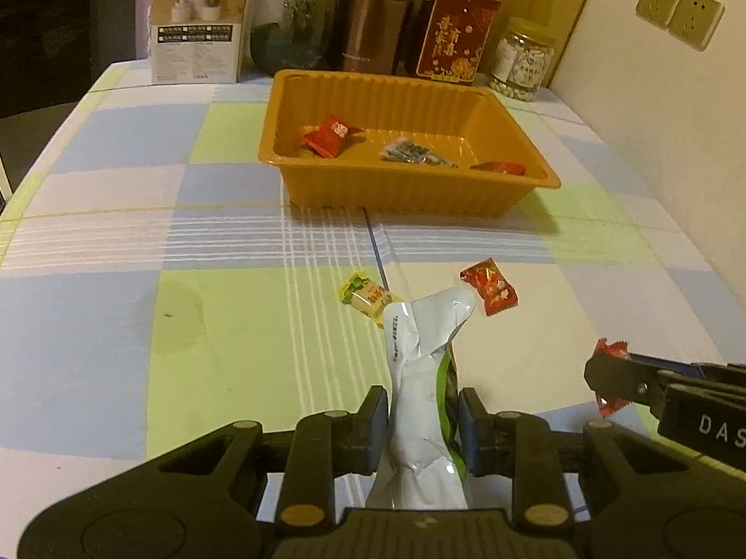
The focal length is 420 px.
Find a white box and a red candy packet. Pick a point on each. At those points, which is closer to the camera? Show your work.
White box: pixel (201, 13), depth ≈ 39.2 cm
Red candy packet: pixel (484, 275), depth ≈ 33.6 cm
Comparison: 33.6 < 39.2
Answer: red candy packet
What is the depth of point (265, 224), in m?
0.333
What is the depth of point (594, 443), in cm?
8.4
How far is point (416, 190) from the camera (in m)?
0.360
